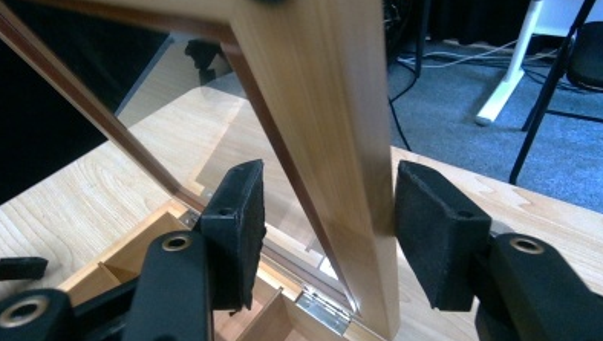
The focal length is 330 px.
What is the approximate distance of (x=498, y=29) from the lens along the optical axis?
1.699m

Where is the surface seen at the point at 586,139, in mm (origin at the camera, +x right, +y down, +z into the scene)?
(1046, -112, 1227)

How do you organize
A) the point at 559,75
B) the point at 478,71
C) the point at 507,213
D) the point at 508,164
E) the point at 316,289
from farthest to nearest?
the point at 478,71 → the point at 508,164 → the point at 559,75 → the point at 507,213 → the point at 316,289

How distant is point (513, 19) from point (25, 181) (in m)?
2.055

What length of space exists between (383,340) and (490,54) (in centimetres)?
188.1

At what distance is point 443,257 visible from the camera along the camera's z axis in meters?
0.076

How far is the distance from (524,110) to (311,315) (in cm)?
152.7

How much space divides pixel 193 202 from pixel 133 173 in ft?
0.735

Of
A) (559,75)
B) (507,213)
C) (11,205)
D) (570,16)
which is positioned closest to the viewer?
(507,213)

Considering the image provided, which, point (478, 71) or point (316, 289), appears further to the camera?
point (478, 71)

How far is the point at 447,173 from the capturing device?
15.72 inches

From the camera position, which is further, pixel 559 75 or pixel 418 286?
pixel 559 75

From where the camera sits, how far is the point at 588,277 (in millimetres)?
290

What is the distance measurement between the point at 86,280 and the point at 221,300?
0.825ft

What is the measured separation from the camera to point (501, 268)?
0.210 feet

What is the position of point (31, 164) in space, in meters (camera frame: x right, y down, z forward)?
(-0.663, -0.015, 0.800)

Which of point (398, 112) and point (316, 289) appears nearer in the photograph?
point (316, 289)

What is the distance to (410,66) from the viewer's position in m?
1.754

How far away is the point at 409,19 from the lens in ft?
5.784

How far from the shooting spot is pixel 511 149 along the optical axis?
48.97 inches

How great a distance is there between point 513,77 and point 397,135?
23.46 inches

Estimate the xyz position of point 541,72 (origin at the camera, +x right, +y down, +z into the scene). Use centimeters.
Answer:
(111.6, -45.7, 155.8)

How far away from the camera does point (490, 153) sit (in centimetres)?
124.2
